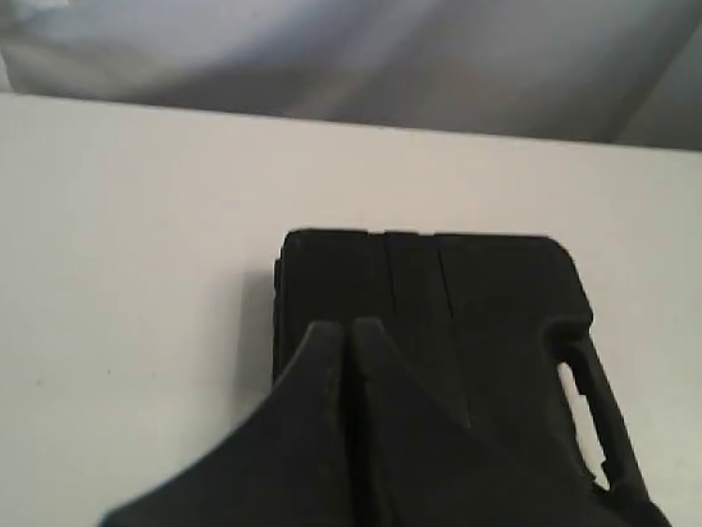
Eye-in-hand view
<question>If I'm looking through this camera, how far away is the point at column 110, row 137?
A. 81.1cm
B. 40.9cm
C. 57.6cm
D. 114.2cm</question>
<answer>C.</answer>
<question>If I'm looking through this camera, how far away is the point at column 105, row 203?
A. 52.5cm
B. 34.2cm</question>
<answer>A.</answer>
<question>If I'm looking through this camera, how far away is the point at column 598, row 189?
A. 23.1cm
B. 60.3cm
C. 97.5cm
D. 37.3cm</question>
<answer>B.</answer>
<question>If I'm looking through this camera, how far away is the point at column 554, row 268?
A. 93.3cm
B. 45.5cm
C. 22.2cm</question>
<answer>B.</answer>
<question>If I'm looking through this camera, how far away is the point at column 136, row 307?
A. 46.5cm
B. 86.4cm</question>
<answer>A.</answer>
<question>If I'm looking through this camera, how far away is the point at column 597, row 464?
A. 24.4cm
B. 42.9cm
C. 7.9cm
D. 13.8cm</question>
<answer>B.</answer>
